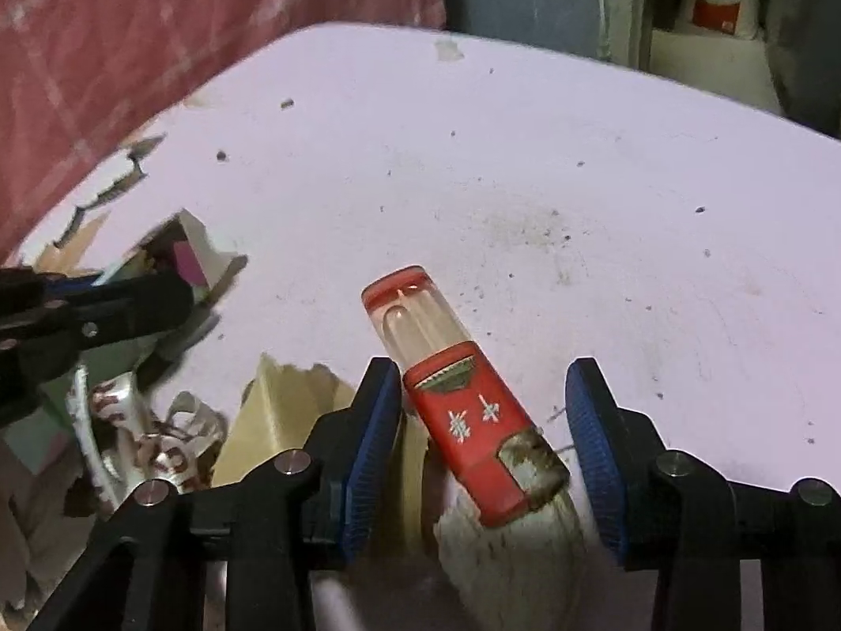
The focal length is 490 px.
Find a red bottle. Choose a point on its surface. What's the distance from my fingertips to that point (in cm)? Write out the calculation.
Where the fingertips would meet: at (479, 378), depth ≈ 12.9 cm
Red bottle: at (504, 464), depth ≈ 10.2 cm
Ahead = object depth - fingertip depth = 10.2 - 12.9 = -2.7 cm
Right of the fingertips ≈ 0.6 cm
Down from the fingertips ≈ 1.3 cm
Total distance = sqrt(ahead^2 + right^2 + down^2) = sqrt((-2.7)^2 + 0.6^2 + 1.3^2) = 3.1 cm
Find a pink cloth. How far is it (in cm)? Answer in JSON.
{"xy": [109, 28], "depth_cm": 23.1}
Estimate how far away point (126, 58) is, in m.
0.252
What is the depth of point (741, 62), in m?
1.133
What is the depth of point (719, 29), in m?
1.246
